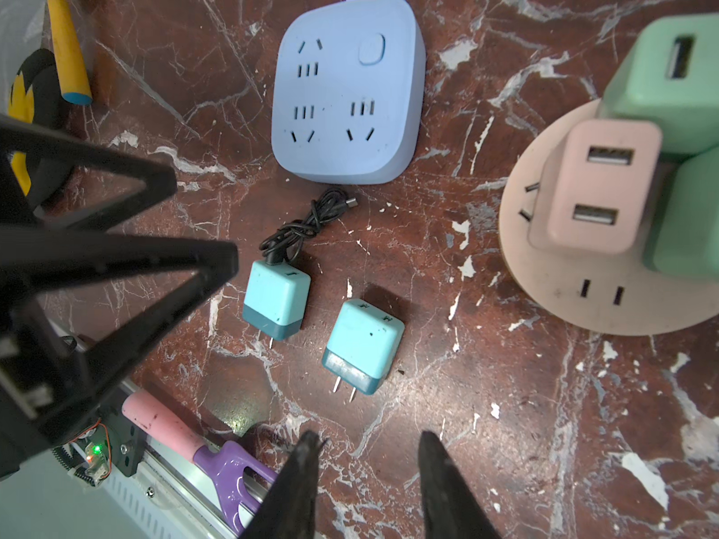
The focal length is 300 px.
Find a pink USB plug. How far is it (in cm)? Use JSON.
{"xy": [598, 169], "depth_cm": 9.9}
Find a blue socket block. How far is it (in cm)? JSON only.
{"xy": [368, 332], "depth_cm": 18.8}
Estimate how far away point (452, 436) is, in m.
0.19
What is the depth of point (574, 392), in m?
0.17
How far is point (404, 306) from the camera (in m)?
0.21
